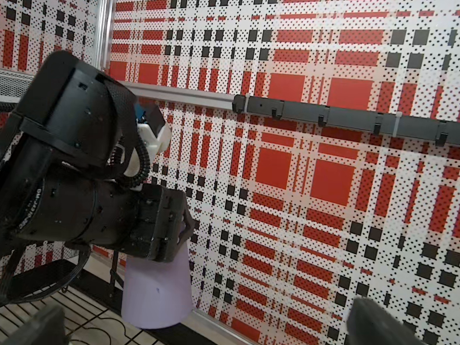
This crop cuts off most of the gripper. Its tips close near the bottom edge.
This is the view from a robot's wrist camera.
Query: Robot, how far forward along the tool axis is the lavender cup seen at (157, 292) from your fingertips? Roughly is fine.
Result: Around 18 centimeters.
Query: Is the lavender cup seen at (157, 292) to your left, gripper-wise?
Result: Yes.
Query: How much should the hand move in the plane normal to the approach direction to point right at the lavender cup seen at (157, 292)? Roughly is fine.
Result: Left: 6 centimeters / down: 19 centimeters.
